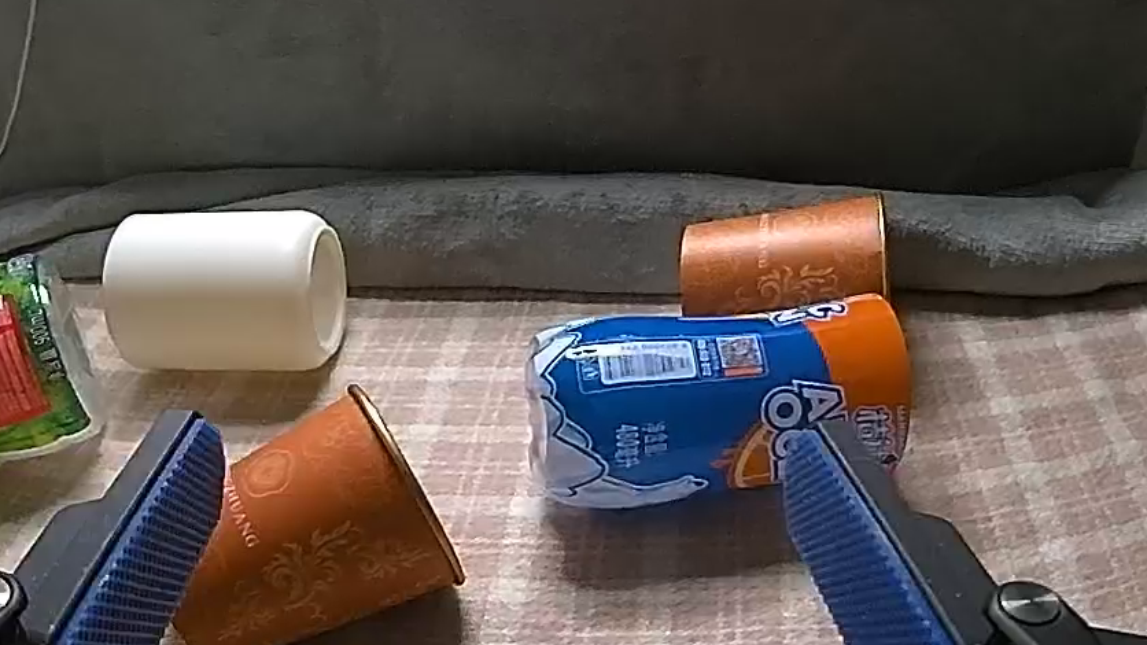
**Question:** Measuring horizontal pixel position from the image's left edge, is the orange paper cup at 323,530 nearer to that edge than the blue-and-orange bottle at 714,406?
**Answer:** yes

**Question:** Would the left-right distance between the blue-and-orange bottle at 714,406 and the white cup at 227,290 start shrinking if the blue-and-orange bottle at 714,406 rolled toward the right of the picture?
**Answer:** no

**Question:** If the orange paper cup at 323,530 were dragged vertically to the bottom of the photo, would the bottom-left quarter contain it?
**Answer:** yes

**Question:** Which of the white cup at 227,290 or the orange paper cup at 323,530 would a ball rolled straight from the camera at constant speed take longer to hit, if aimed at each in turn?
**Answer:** the white cup

